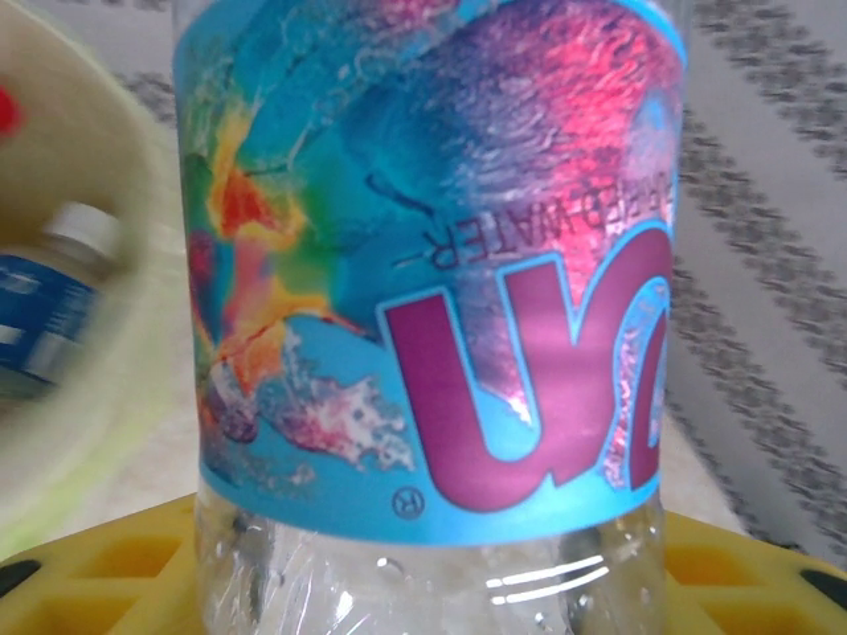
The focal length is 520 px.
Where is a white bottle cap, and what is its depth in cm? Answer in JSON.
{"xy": [84, 224], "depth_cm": 25.2}
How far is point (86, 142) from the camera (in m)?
0.245
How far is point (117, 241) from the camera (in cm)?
25.9
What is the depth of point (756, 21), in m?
0.596
